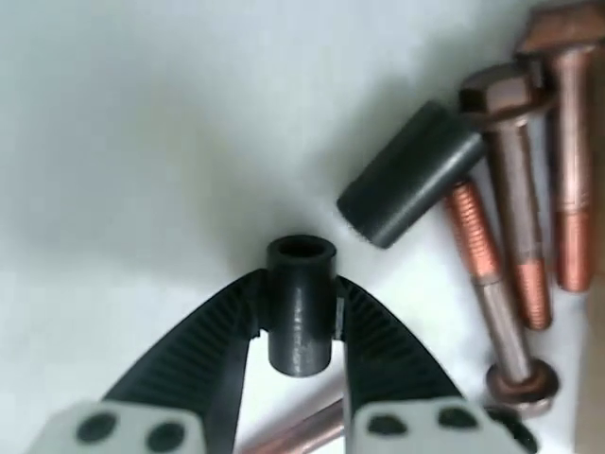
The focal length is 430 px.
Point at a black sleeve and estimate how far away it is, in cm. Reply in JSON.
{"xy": [301, 345], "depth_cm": 11.5}
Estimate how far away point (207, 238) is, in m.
0.115
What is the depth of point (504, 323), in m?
0.123
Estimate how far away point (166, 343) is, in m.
0.096
